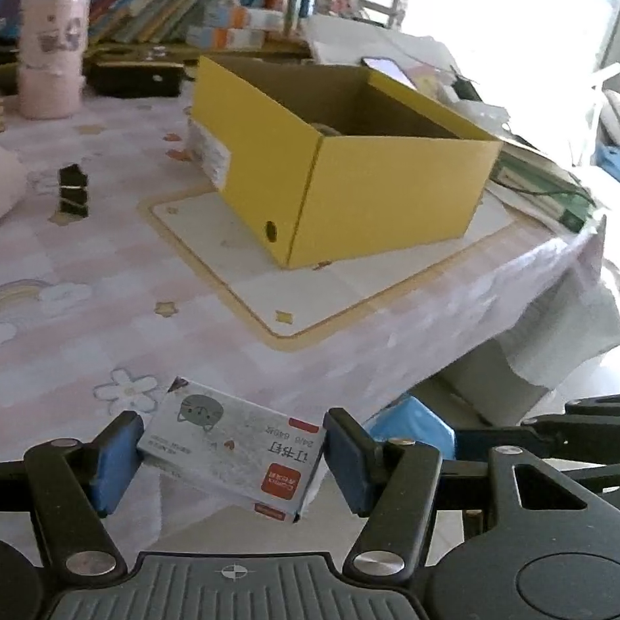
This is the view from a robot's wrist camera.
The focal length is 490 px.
> In a top-to-bottom list of what's in the photo, would the black binder clip be placed after the pink cylinder @ x=51, y=52?
yes
> Say someone nudges the black binder clip straight toward the middle of the picture. Would it slide left or right?
right
> From the middle of the image, which direction, right or left, should a sideways sweep go so that it reaches the border having never met the black binder clip?
right
